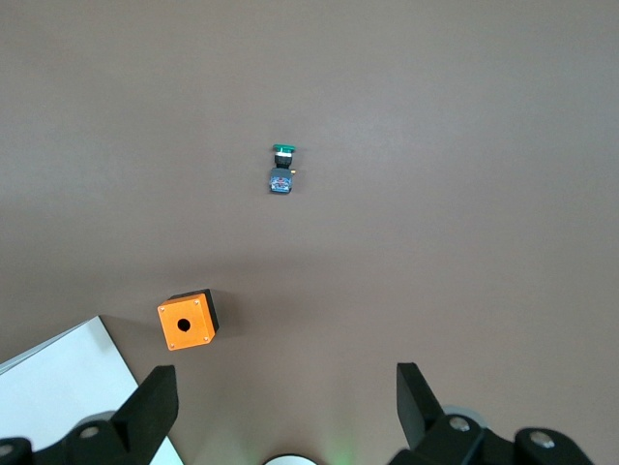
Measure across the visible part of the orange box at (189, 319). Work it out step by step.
Real size ≈ 8.7 cm
Opposite edges: (162, 327), (215, 313)
Apparent size = √((215 − 162)² + (327 − 313)²) = 55 px
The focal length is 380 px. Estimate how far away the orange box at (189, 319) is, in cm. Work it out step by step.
Depth = focal length × real size / apparent size = 380 × 8.7 / 55 = 60.1 cm
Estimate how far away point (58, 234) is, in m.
0.66
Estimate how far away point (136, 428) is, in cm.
11.6
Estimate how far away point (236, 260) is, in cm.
66.4
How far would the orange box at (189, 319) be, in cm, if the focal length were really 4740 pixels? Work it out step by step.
Depth = focal length × real size / apparent size = 4740 × 8.7 / 55 = 749.8 cm
